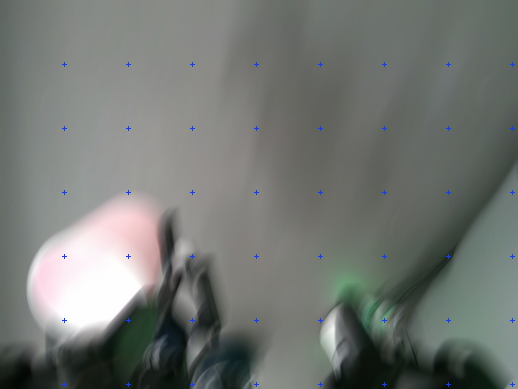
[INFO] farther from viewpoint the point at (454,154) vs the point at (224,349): The point at (224,349)
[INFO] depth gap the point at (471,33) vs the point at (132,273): 32 centimeters
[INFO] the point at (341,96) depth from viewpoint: 58 centimeters
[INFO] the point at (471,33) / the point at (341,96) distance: 25 centimeters
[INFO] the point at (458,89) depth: 60 centimeters
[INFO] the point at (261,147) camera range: 61 centimeters
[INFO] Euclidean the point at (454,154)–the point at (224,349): 77 centimeters
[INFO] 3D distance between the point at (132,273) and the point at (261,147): 43 centimeters
